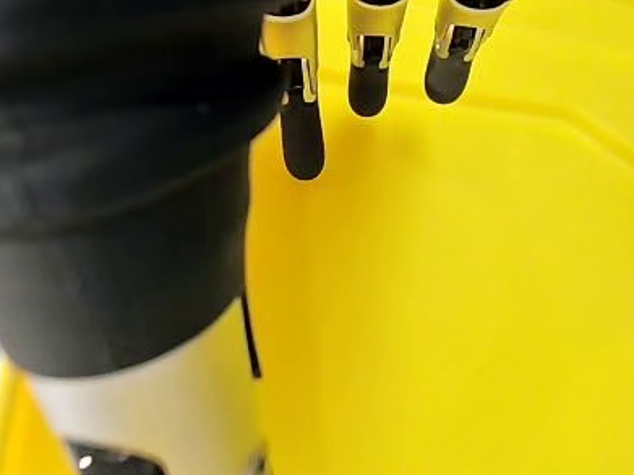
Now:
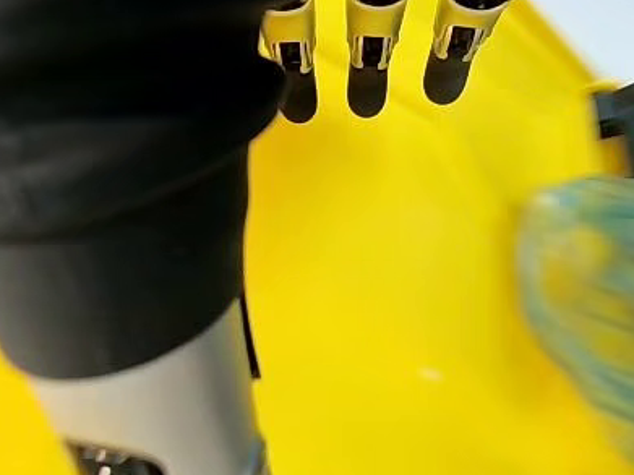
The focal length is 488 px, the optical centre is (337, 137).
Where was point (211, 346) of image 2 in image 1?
on the gripper
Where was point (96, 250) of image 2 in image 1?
on the gripper
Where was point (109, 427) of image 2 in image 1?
on the gripper
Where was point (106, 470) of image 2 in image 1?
on the gripper
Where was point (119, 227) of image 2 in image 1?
on the gripper
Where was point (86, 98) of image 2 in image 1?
on the gripper
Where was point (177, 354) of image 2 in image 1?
on the gripper
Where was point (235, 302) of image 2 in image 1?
on the gripper
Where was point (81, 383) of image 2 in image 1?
on the gripper
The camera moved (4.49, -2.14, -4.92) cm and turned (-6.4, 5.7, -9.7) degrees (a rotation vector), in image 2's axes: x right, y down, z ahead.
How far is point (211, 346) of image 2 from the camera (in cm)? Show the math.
Match in image 1: it moves with the camera, so can't triangulate
Depth ≈ 7.7 cm
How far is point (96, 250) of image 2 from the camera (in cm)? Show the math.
Match in image 1: it moves with the camera, so can't triangulate
Depth ≈ 6.2 cm
